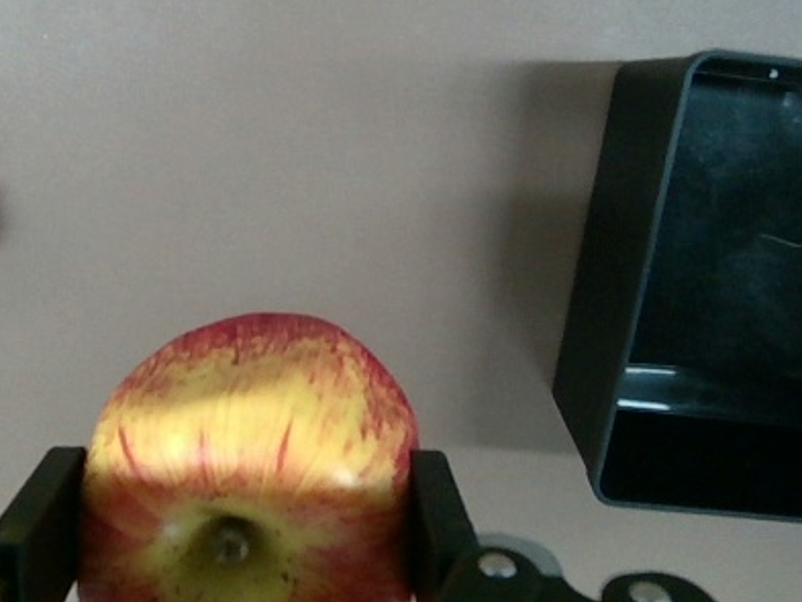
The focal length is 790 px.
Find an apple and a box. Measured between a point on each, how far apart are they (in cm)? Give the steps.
Apple: pixel (249, 466), depth ≈ 13.2 cm
Box: pixel (747, 370), depth ≈ 51.1 cm
Offset in the image plane ≈ 30.9 cm
Depth offset = 51.1 - 13.2 = 37.9 cm
Distance = √(offset in the image plane² + depth offset²) = √(30.9² + 37.9²) = 48.9 cm
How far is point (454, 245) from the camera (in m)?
0.493
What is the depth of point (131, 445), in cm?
13.7
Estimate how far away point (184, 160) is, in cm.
48.0
